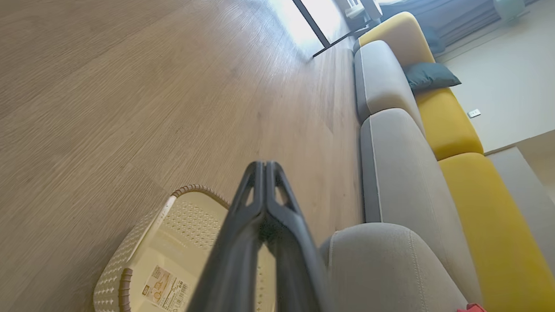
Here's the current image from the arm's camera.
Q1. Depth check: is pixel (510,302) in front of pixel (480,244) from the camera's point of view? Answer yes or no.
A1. Yes.

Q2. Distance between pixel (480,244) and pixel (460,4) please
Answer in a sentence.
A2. Pixel (480,244) and pixel (460,4) sit about 268 cm from each other.

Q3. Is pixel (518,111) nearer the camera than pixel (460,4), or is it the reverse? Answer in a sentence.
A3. In the comparison between pixel (518,111) and pixel (460,4), the closer to the camera is pixel (518,111).

